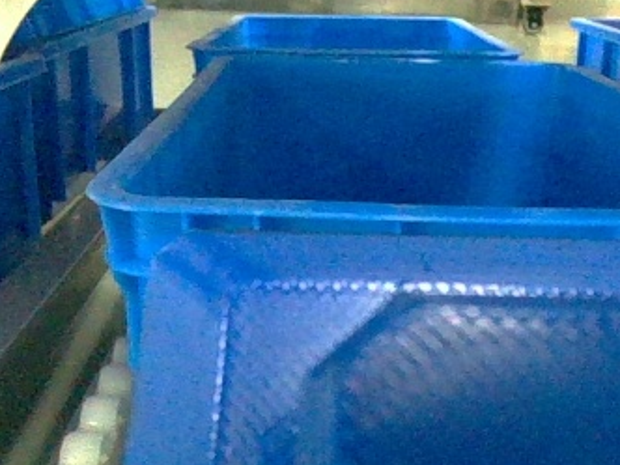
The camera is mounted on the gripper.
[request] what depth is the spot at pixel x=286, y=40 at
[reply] Along the camera's viewing axis, the spot at pixel x=286, y=40 is 1.129 m out.
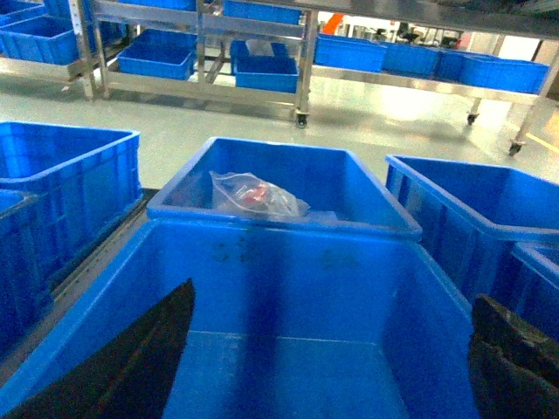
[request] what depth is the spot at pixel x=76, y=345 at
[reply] Along the camera's viewing axis, the spot at pixel x=76, y=345 is 0.239 m out.
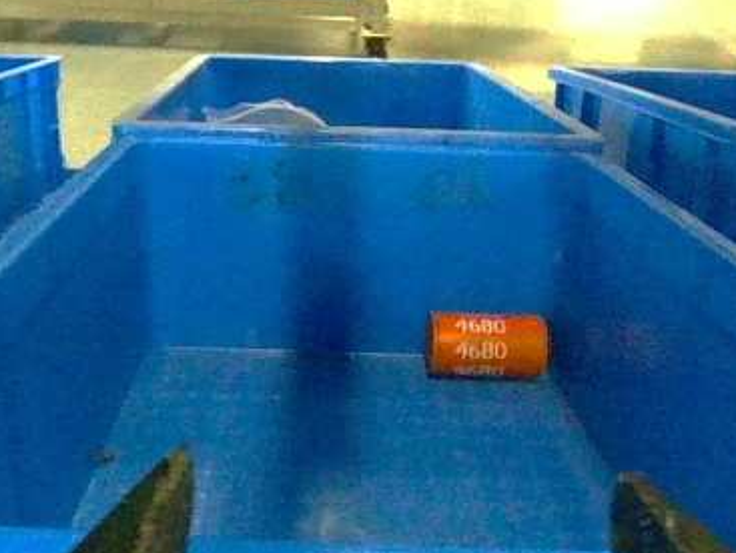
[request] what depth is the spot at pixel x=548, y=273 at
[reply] Along the camera's viewing axis, the spot at pixel x=548, y=273 is 0.592 m out.
